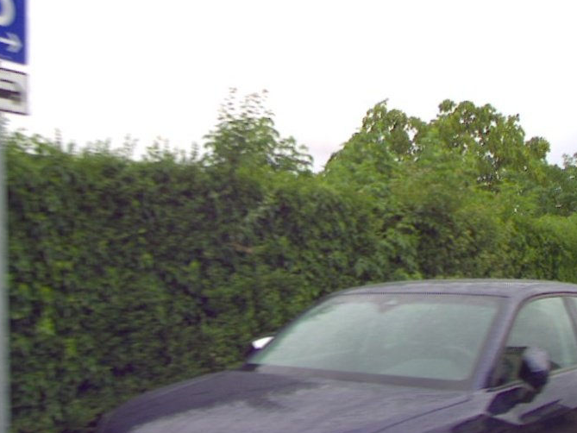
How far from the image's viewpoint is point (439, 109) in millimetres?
34930

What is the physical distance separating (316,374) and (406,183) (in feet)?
21.6

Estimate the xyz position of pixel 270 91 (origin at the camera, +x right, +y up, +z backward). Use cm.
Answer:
(-19, 109, -796)

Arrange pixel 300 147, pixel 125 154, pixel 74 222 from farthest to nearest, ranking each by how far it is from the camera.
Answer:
1. pixel 300 147
2. pixel 125 154
3. pixel 74 222

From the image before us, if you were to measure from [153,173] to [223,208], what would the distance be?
89 centimetres

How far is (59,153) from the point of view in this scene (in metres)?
6.69

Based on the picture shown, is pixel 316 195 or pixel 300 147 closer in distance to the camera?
pixel 316 195

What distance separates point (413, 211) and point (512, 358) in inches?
250

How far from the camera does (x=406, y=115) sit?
34601 mm

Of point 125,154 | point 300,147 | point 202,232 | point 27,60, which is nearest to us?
point 27,60

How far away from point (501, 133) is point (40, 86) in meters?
31.1

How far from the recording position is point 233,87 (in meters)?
8.11

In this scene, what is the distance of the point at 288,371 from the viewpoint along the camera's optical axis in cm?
432

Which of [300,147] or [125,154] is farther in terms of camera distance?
[300,147]

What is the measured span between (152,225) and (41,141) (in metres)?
1.21

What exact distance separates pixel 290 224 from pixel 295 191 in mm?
321

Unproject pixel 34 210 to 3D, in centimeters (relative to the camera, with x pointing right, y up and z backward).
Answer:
(-193, 4, -632)

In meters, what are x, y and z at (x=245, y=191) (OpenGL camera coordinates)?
(-0.43, 0.22, -8.24)

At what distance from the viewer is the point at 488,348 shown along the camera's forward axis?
399 cm

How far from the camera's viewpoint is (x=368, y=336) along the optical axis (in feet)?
18.2

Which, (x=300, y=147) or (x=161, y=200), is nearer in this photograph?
(x=161, y=200)

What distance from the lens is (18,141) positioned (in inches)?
251

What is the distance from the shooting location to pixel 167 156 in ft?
24.1
